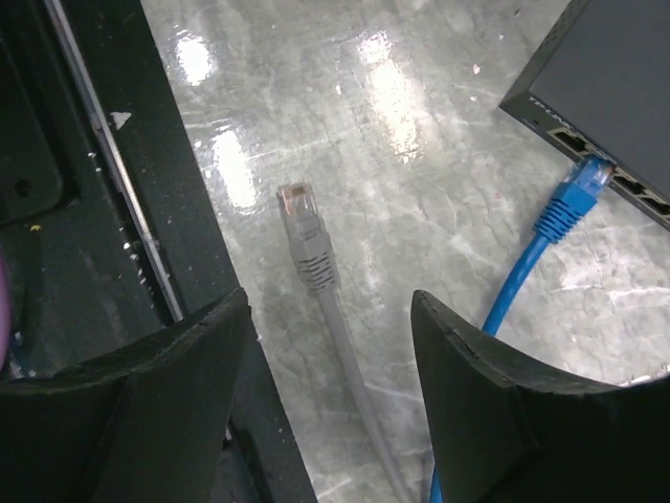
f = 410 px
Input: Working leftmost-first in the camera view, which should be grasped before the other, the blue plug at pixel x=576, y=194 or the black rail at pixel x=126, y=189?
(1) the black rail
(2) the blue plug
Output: 1
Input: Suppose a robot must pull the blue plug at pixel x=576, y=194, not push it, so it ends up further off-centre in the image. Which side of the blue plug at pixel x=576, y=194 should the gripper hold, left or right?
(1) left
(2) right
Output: 2
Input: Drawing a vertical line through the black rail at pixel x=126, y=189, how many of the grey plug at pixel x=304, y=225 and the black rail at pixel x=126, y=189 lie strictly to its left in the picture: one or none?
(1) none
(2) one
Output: 1
